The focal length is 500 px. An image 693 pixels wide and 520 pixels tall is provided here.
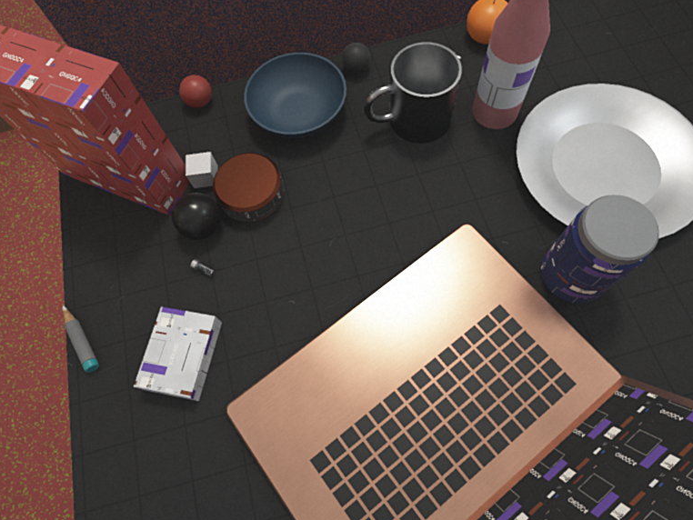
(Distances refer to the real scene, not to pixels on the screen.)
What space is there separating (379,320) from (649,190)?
36.9cm

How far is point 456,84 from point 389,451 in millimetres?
415

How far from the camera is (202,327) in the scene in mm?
547

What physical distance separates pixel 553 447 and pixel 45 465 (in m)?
1.459

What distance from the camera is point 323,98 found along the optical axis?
68.8 cm

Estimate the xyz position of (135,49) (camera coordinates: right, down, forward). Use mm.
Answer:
(-382, -380, 895)

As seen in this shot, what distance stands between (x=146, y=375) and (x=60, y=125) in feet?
0.897

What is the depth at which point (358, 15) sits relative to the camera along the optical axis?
0.957 metres

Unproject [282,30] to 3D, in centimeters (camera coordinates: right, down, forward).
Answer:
(-12.2, -43.6, 94.2)

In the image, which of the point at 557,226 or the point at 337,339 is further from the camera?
the point at 557,226

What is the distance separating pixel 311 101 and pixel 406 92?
0.164 metres

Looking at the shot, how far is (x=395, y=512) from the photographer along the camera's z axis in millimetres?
480

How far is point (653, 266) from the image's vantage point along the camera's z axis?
1.874 feet

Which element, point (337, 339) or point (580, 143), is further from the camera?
point (580, 143)

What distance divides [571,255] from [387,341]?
0.679ft

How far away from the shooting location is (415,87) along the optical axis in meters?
0.671

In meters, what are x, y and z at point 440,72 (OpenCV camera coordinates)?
(0.120, -0.240, 0.634)

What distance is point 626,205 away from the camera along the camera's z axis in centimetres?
46.4

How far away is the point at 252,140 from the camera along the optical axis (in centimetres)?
67.4

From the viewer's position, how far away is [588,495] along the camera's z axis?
42.2cm
